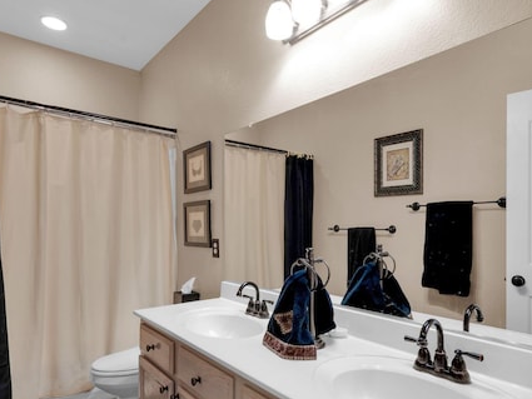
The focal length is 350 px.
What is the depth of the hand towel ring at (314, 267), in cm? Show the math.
Opposite edges: (291, 265), (330, 280)
Real span ≈ 17.5 cm
Apparent span = √((330 − 291)² + (280 − 265)²) = 42 px
Distance = focal length × real span ÷ apparent span = 350 × 17.5 ÷ 42 = 145.8 cm
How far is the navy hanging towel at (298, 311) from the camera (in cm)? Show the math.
Opposite edges: (320, 278), (284, 358)
Real span ≈ 29.8 cm
Apparent span = √((320 − 284)² + (358 − 278)²) = 88 px
Distance = focal length × real span ÷ apparent span = 350 × 29.8 ÷ 88 = 118.5 cm
